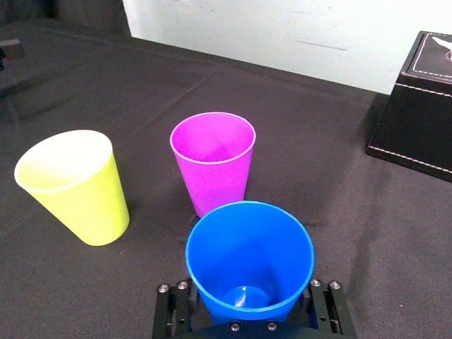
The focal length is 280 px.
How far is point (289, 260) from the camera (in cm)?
16.3
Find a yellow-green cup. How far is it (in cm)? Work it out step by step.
Location: (68, 171)
Edges: (41, 142), (128, 218)
Apparent size = √((128 - 41)² + (218 - 142)²) = 116 px
Actual size ≈ 9.0 cm
Depth = focal length · actual size / apparent size = 280 · 9.0 / 116 = 21.7 cm
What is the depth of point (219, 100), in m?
0.402
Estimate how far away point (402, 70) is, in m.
0.246
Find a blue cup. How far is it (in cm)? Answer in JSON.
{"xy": [250, 251], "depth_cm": 17.6}
